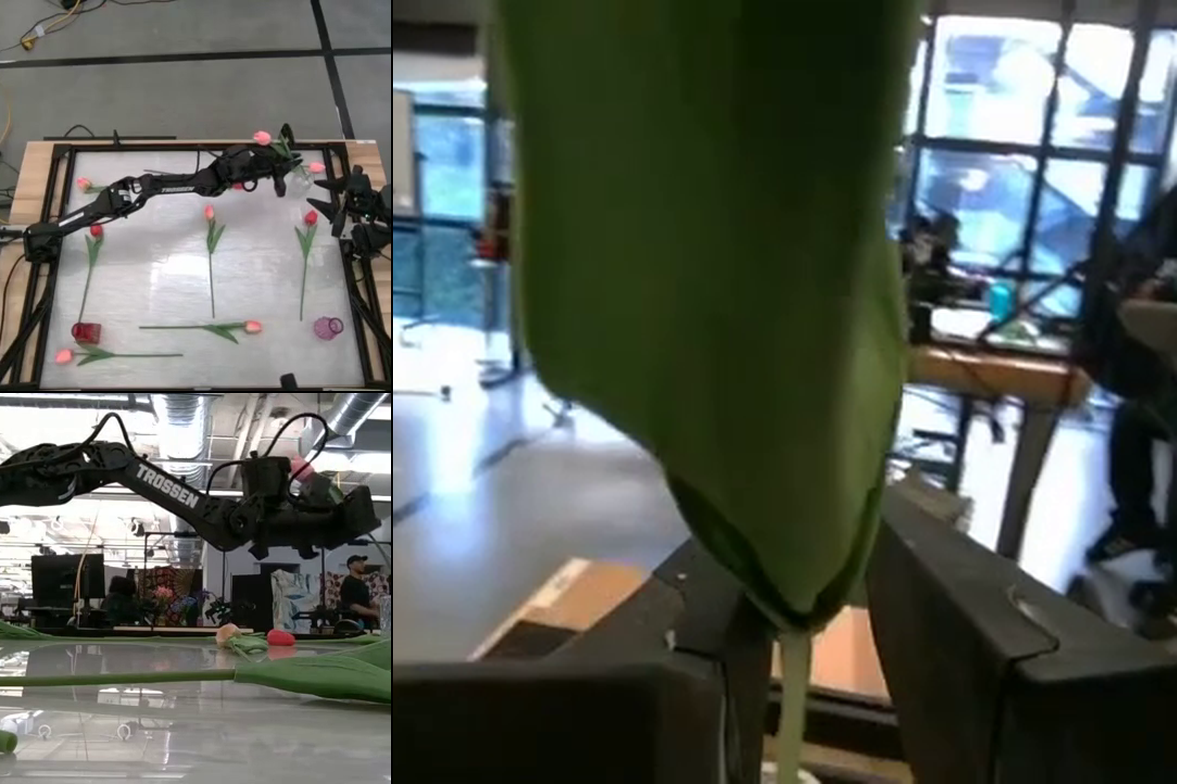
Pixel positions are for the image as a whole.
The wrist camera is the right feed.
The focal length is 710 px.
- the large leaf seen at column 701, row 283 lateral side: Left
